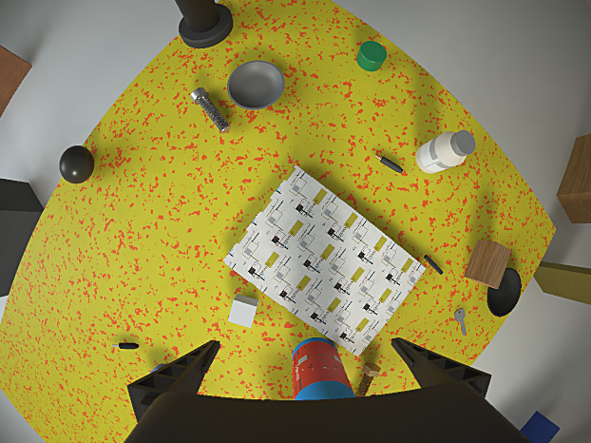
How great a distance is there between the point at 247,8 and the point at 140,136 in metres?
0.28

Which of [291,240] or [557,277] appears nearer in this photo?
[291,240]

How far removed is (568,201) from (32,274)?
7.710 feet

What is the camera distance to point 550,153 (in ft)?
4.08

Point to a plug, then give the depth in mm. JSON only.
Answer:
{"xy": [389, 163], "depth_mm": 369}

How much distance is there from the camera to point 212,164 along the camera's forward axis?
0.37 metres

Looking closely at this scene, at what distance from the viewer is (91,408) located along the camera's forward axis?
364 mm

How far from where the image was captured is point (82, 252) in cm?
36.6

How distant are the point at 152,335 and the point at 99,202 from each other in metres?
0.22

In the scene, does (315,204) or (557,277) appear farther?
(557,277)

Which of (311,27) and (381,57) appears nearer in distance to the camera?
(381,57)

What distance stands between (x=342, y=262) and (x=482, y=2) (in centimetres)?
221.6

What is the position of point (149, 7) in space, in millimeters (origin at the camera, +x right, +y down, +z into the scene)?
(-880, -1290, 1188)

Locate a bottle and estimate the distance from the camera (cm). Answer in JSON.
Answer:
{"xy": [318, 372], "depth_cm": 27.5}

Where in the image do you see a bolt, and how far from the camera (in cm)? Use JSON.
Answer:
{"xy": [367, 377], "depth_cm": 35.8}

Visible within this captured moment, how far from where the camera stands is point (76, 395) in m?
0.36

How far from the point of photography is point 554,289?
110.2cm

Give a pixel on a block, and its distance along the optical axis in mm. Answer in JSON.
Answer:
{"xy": [243, 310], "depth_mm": 342}

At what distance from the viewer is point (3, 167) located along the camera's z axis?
115.8 centimetres

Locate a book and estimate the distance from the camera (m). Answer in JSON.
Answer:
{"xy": [324, 262], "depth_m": 0.359}

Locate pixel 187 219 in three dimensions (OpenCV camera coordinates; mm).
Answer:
(-149, -3, 371)

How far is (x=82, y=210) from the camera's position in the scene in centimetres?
36.6
